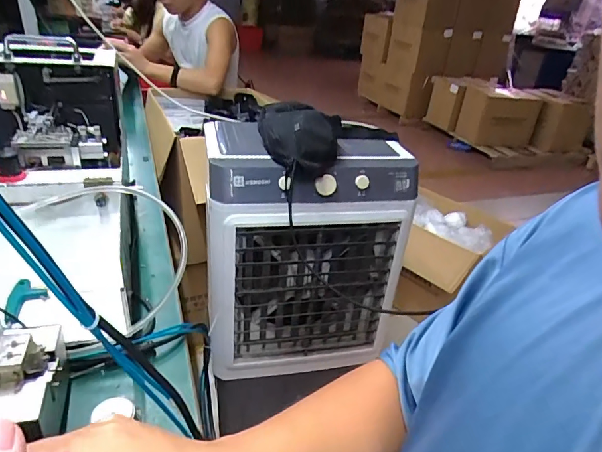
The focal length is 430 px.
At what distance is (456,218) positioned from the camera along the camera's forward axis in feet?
5.598

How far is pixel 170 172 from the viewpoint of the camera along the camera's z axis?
108.6cm

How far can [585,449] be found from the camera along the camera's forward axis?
18.5 cm

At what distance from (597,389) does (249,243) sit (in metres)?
0.668

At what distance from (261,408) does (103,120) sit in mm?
696

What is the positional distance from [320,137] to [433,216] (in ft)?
3.416

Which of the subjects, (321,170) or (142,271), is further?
(321,170)

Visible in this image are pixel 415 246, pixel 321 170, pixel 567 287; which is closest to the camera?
pixel 567 287

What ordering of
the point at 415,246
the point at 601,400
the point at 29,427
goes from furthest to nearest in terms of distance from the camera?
the point at 415,246 → the point at 29,427 → the point at 601,400

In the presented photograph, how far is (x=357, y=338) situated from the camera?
1.002 meters

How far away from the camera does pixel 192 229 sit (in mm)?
1204

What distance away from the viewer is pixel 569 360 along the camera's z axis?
217 millimetres

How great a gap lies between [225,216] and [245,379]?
417 mm

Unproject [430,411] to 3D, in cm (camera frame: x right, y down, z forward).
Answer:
(9.5, 13.7, 31.7)

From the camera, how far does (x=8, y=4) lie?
1.691 metres

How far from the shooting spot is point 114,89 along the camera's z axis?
0.726 m

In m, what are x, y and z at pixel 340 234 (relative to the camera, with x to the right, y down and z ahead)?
(0.078, 0.017, 0.851)

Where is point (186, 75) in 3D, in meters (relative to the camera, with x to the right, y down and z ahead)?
(-0.365, -0.478, 1.394)

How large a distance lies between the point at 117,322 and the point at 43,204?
20.5cm

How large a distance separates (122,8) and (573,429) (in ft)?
6.858

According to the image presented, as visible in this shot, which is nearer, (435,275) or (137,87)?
(435,275)

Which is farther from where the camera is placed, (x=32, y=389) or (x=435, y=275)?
(x=435, y=275)

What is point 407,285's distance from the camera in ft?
4.759
